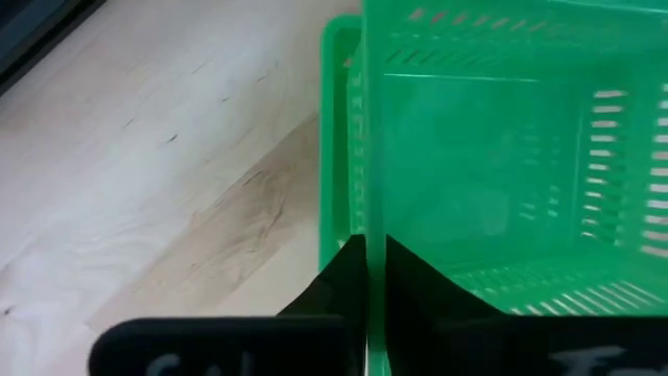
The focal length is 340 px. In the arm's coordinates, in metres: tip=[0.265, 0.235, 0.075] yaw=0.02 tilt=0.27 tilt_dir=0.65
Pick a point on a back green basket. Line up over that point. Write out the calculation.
Back green basket: at (497, 147)
Going straight down, the gripper lands at: (326, 201)
Offset right in the image ≈ 0.098 m
Offset up in the image ≈ 0.027 m
Image right, in the arm's axes = (cos(yaw), sin(yaw)) = (cos(0.02), sin(0.02)) = (1.000, 0.020)
Image up, in the arm's axes = (-sin(yaw), cos(yaw)) = (-0.020, 1.000)
Move = offset right × image right + offset up × image up = 0.098 × (1.000, 0.020) + 0.027 × (-0.020, 1.000) = (0.097, 0.029) m
New position = tip + move = (0.265, 0.235) + (0.097, 0.029) = (0.362, 0.264) m
Length of the move = √(0.097² + 0.029²) = 0.101 m
Lined up before the move (within 0.02 m)? 0.101 ≥ 0.02, so no
